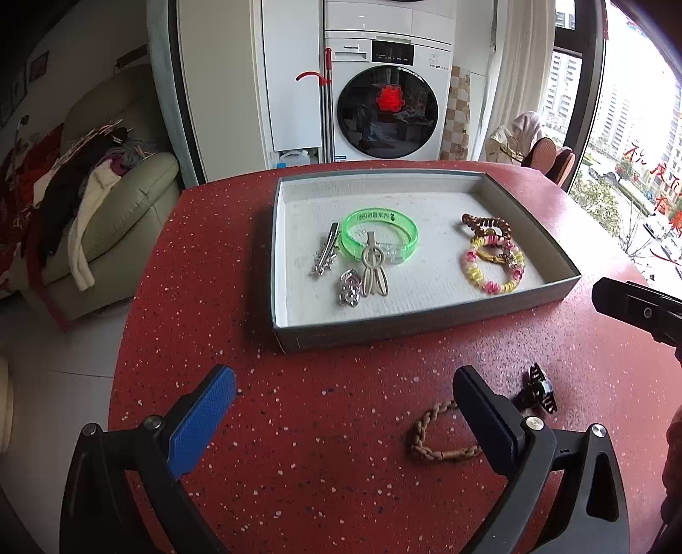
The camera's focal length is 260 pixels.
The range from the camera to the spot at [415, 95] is 94.6cm.
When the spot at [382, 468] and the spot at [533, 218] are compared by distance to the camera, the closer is the spot at [382, 468].
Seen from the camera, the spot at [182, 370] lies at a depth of 17.2cm.
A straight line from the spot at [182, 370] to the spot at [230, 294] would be 8.1cm long.
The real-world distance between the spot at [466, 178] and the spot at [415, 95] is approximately 99.7cm.
